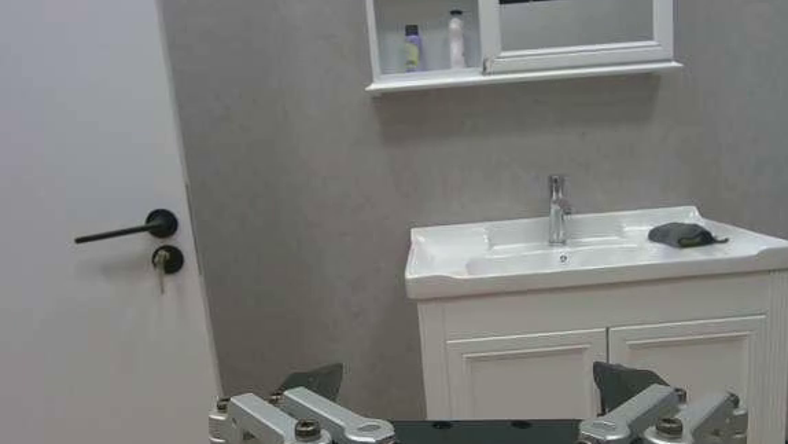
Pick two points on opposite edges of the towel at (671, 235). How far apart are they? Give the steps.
True size ≈ 15.6 cm
Edge pixels: (648, 235), (711, 235)
Apparent size = 711 − 648 = 63 px
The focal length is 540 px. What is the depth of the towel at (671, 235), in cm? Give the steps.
Distance from the camera = focal length × true size / apparent size = 540 × 15.6 / 63 = 133.7 cm
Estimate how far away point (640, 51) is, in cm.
132.7
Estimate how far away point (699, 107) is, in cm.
146.9
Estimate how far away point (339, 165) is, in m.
1.480
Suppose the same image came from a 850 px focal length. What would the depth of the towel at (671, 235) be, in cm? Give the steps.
Distance from the camera = focal length × true size / apparent size = 850 × 15.6 / 63 = 210.5 cm
